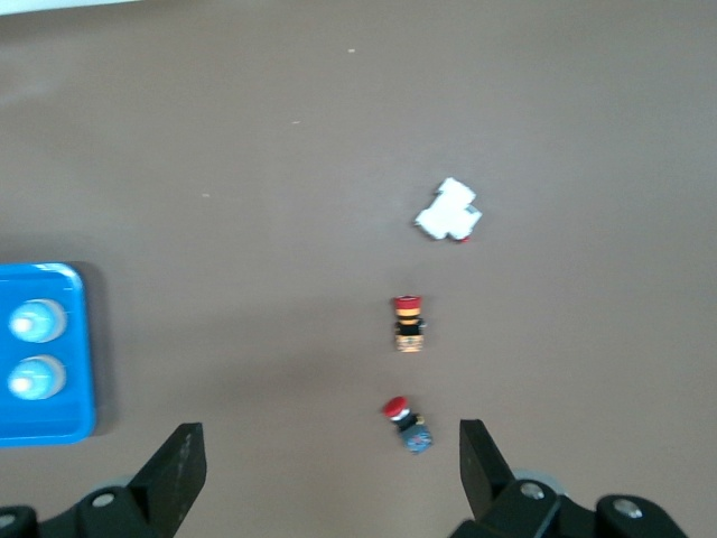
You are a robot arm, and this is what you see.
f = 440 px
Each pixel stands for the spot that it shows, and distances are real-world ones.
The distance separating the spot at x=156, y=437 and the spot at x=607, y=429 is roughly 26.9 inches.
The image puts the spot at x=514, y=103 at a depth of 24.2 inches.
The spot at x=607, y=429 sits 25.5 inches from the camera.
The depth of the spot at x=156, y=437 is 25.7 inches.
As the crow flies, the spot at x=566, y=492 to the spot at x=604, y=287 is 12.5 inches.
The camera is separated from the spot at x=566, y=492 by 25.8 inches.
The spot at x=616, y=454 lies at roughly 25.6 inches from the camera.
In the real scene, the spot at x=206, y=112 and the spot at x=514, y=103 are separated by 17.4 inches, point to point.
